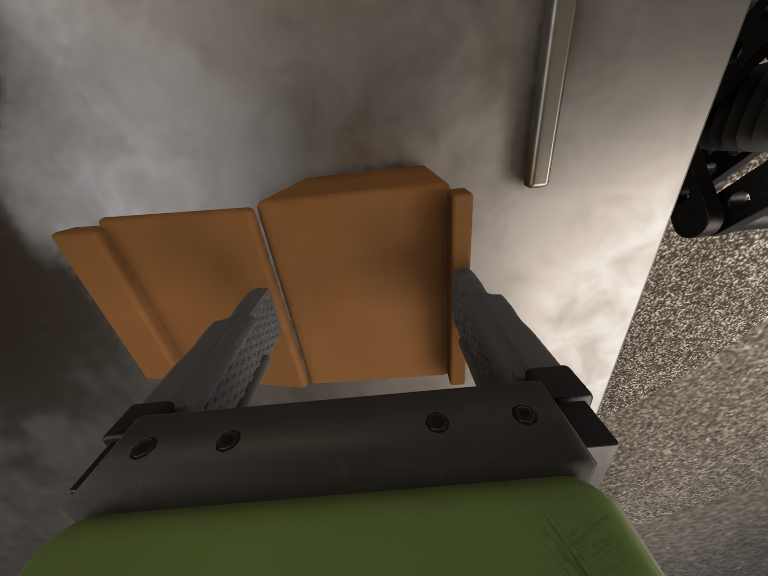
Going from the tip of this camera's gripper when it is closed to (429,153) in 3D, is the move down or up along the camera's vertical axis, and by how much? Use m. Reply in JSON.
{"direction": "up", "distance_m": 0.113}

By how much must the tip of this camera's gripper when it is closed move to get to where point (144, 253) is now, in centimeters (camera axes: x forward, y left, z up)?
(1.3, 12.9, 2.7)

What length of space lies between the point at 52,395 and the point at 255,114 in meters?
0.44

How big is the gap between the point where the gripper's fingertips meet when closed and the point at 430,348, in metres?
0.06

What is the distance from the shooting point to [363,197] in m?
0.14

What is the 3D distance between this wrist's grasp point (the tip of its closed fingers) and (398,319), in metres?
0.03

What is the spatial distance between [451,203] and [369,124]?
12.4cm

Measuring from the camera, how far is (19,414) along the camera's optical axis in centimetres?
37.4

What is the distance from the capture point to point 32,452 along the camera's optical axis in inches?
16.29

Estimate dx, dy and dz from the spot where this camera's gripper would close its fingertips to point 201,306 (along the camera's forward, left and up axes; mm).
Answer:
(25, 104, -5)

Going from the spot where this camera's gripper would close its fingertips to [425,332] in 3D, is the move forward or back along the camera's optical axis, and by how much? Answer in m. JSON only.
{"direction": "forward", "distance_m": 0.027}

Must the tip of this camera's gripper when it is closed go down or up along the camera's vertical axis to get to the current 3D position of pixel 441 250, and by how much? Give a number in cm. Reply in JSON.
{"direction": "up", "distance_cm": 2.8}

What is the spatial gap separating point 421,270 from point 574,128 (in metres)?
0.17

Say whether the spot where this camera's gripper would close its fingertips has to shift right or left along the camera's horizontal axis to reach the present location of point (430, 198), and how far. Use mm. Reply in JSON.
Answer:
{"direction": "right", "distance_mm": 34}

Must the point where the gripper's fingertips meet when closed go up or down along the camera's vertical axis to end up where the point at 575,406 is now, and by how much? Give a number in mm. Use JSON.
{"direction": "down", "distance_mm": 22}

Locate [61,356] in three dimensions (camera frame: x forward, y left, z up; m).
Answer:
(0.326, 0.372, -0.079)

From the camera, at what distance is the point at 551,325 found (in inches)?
11.70

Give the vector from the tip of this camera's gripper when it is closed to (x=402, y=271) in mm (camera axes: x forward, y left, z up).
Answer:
(7, -22, 16)

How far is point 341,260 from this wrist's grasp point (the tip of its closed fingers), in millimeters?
26

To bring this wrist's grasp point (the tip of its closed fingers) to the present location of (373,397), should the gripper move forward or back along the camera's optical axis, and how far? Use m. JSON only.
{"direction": "back", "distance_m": 0.088}
